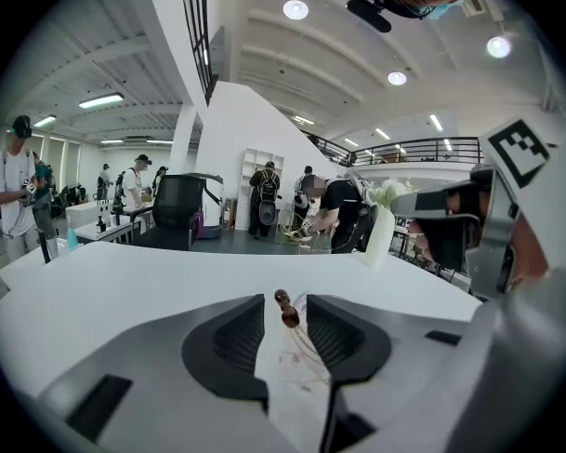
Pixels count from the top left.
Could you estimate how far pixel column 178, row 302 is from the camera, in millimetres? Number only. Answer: 211
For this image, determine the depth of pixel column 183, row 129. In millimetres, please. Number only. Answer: 2025
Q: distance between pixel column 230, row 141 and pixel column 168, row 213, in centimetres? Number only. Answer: 272.1
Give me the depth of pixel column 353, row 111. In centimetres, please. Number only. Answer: 545.9
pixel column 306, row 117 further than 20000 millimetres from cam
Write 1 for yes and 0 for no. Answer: 0
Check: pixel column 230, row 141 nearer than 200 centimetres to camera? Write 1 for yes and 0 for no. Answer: 0
